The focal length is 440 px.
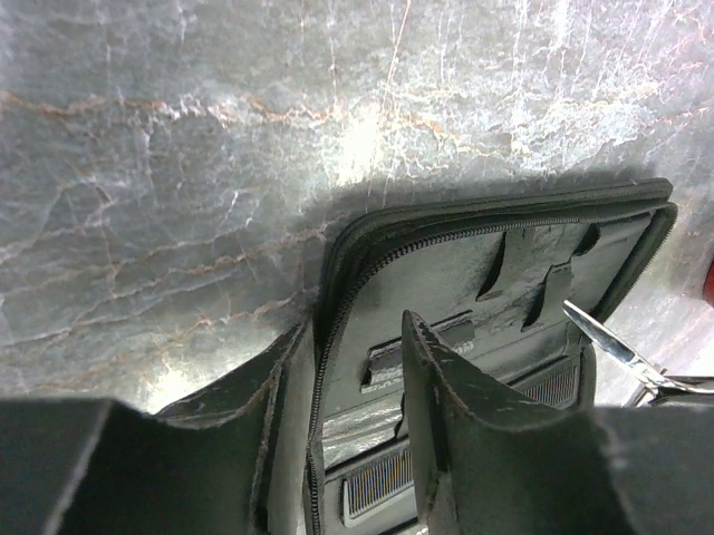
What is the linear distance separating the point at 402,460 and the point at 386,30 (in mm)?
188

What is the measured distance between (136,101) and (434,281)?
115mm

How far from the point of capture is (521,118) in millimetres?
161

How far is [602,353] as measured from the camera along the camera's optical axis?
36.8 cm

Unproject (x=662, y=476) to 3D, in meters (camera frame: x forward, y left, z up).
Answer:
(0.031, -0.021, -0.015)

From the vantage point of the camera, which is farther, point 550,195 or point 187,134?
point 550,195

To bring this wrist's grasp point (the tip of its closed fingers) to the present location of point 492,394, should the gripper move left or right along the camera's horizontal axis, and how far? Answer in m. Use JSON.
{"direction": "right", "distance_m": 0.026}

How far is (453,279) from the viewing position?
174 millimetres

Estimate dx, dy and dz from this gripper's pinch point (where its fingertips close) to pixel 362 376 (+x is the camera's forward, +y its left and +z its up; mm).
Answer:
(23, -1, -24)

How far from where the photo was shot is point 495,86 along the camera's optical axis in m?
0.145

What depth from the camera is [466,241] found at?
0.165 m

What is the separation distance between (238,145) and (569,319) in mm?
224

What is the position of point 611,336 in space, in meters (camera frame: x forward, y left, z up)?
(0.250, -0.143, -0.039)

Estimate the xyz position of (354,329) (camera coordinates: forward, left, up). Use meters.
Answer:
(0.156, 0.003, -0.021)

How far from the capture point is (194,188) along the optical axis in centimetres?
10.7

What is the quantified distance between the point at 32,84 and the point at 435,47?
3.85 inches

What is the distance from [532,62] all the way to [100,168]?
137 mm

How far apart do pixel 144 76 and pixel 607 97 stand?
180 mm

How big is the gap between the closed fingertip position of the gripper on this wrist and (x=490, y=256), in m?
0.066

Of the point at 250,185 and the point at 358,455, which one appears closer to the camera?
the point at 250,185

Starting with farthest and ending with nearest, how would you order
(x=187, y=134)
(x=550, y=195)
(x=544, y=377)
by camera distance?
(x=544, y=377)
(x=550, y=195)
(x=187, y=134)

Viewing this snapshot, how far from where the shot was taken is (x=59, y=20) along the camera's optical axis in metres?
0.078

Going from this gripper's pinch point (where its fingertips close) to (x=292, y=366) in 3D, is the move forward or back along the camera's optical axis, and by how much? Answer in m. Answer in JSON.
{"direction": "back", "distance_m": 0.049}

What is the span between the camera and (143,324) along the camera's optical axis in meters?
0.117

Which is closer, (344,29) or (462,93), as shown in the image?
(344,29)

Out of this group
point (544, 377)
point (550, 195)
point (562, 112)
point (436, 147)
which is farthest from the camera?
point (544, 377)

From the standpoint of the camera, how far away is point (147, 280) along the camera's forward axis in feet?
0.366
